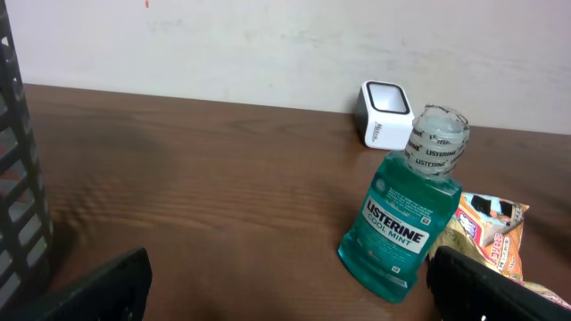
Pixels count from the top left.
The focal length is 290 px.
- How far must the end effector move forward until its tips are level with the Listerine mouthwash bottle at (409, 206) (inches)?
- Roughly 4 in ahead of the tips.
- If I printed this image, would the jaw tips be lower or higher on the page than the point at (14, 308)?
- The jaw tips are higher in the image.
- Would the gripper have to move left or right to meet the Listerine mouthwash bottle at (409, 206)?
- That's right.
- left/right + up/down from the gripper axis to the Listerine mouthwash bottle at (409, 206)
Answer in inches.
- It's 4 in to the right and 2 in down.
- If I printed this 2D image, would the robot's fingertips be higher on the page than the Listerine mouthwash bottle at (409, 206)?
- No.
